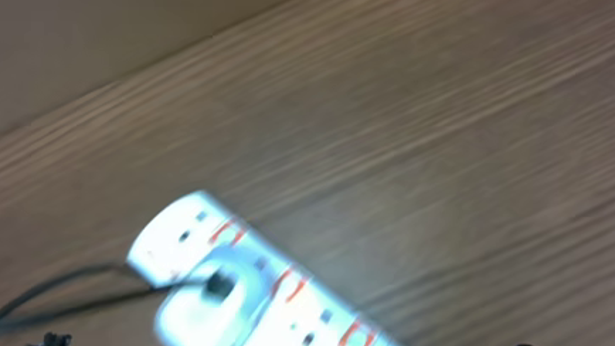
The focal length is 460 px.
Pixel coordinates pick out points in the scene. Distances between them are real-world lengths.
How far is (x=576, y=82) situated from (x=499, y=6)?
0.088 m

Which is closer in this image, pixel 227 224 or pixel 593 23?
pixel 227 224

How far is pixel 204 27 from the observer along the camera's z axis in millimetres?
400

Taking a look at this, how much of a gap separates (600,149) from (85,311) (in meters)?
0.391

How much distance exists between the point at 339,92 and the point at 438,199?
11.5 cm

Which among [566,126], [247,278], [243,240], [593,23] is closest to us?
[247,278]

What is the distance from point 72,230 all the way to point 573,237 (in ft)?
1.207

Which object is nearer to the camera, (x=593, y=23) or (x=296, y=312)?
(x=296, y=312)

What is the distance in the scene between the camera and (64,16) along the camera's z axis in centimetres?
33.7

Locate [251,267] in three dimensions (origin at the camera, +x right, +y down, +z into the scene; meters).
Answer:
(-0.033, 0.056, 0.272)

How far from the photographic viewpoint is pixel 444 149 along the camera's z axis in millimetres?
344

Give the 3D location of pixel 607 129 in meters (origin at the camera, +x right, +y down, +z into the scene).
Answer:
(0.215, -0.031, 0.333)

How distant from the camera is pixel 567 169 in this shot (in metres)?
0.326

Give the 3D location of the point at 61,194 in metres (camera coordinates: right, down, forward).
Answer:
(-0.201, 0.018, 0.371)

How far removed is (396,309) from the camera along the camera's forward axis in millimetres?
306

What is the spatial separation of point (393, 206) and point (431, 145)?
5.6 centimetres

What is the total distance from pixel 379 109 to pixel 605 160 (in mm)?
163

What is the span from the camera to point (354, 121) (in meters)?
0.362

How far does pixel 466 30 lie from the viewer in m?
0.378

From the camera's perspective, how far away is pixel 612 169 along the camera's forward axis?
0.322 meters

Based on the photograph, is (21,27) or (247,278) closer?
(247,278)

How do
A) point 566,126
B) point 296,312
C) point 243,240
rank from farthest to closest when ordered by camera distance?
point 566,126, point 243,240, point 296,312

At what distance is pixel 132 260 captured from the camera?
0.314m
